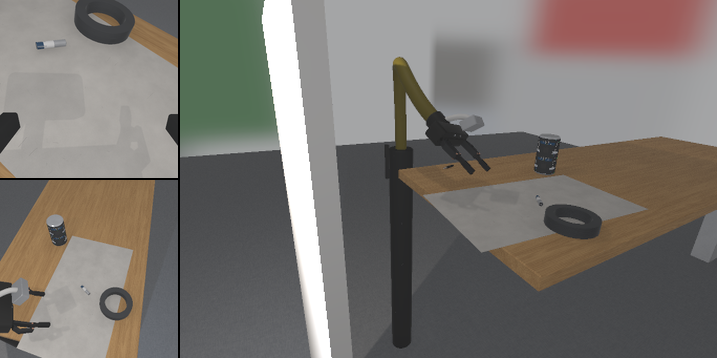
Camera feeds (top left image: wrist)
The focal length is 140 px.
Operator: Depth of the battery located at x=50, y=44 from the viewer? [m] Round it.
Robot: 0.22 meters
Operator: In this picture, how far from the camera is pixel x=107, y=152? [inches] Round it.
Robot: 6 inches
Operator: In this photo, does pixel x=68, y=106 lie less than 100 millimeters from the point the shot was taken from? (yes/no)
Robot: No
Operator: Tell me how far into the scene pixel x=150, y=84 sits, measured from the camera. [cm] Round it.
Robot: 22 centimeters
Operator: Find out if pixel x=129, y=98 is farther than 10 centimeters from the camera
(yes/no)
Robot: Yes
